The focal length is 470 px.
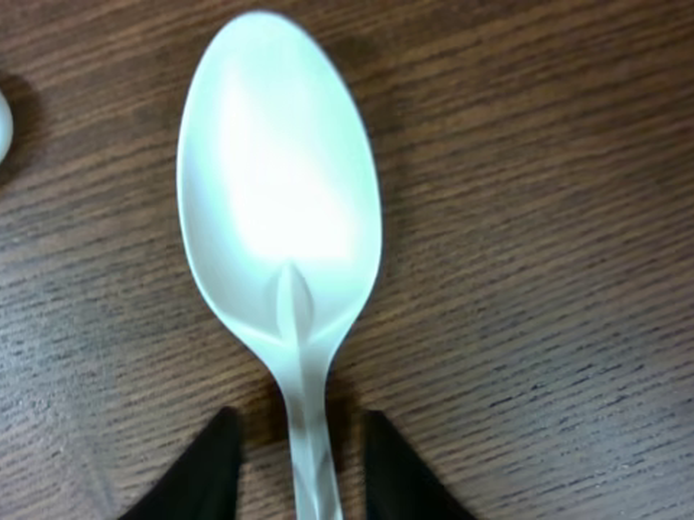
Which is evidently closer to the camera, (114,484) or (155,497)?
(155,497)

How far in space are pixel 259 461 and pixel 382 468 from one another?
0.04m

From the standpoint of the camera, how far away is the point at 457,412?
0.341ft

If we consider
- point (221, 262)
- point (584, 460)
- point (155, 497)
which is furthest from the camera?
point (584, 460)

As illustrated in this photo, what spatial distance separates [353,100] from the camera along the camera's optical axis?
0.288ft

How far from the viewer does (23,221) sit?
92mm

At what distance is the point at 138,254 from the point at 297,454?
0.05 metres

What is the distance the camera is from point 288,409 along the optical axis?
9.2 cm

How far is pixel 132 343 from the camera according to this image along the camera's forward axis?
9.6 centimetres

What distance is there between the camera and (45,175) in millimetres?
92

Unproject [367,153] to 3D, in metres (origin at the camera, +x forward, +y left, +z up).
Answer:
(0.088, -0.004, 0.020)

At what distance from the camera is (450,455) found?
105 millimetres

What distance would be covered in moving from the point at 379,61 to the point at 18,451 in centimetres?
11.4

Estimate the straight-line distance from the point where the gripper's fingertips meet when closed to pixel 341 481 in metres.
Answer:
0.02

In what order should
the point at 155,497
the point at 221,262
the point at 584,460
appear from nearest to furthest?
the point at 155,497 < the point at 221,262 < the point at 584,460

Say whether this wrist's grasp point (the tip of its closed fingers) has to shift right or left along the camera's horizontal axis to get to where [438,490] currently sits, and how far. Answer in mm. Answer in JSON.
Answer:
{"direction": "right", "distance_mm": 22}

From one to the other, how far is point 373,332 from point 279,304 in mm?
24

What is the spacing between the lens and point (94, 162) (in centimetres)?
9.3

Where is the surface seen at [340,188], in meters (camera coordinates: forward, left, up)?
(0.088, 0.001, 0.013)

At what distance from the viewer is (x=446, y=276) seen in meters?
0.10

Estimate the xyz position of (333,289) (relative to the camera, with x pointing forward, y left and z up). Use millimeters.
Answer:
(90, 3, -6)

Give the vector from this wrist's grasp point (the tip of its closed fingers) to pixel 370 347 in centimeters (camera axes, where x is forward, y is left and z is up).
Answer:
(0.7, -1.5, 1.6)

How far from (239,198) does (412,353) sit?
0.161 feet

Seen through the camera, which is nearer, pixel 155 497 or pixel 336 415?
pixel 155 497

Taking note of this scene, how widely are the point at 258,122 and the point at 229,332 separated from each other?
0.04 metres
